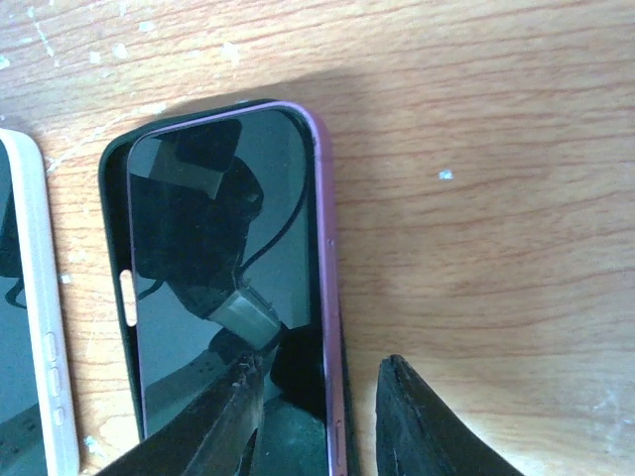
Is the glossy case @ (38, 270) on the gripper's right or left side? left
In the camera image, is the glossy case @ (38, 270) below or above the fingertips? above
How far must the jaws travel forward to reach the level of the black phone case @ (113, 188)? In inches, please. approx. 1.8 inches
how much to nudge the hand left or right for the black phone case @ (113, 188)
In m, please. left by 0.068 meters
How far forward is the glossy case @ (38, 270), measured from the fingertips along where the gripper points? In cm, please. approx. 5.4 centimeters
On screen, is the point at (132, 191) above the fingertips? yes
